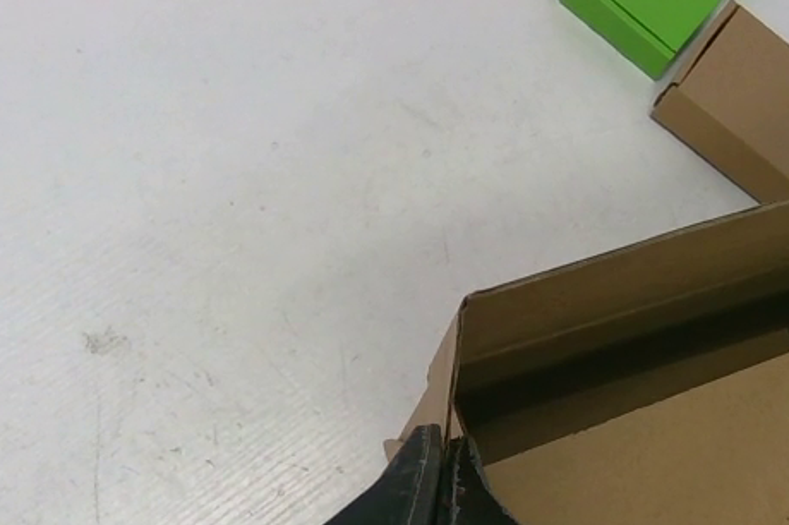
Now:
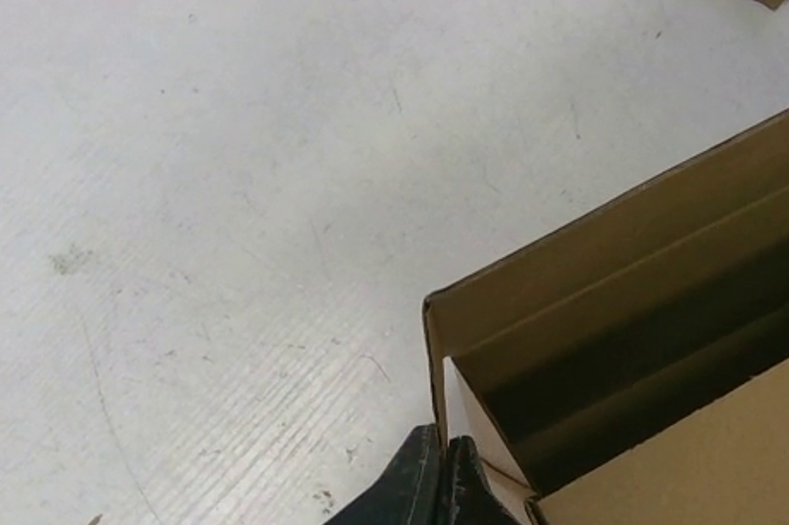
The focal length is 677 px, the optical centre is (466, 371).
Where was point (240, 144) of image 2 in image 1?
[291, 265]
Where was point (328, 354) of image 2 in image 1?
[329, 481]
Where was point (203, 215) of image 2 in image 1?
[240, 323]
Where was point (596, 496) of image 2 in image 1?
moved
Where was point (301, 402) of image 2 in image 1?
[291, 524]
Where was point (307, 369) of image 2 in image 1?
[306, 492]
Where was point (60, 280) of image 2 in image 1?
[89, 358]
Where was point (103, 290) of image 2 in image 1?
[127, 376]
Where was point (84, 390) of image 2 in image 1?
[81, 470]
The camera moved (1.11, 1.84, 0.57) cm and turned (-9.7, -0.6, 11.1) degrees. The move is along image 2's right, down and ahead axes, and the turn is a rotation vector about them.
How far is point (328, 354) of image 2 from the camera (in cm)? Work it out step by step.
In image 1: (329, 481)
Lens distortion: small
Without the rotation = (329, 481) rotated by (9.7, 0.6, -11.1) degrees = (351, 389)
Parallax in y = 389 - 354 = 35 px
Pixels from centre = 389 - 371 = 18 px
Depth = (focal length * move down - pixels from centre * move ahead) / parallax = (677 * 1.84 - 18 * 0.57) / 35 = (1245.68 - 10.26) / 35 = 1235.42 / 35 = 35.3 cm
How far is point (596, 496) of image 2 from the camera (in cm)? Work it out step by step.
In image 1: it moved, so can't triangulate
Estimated depth ~ 17.6 cm
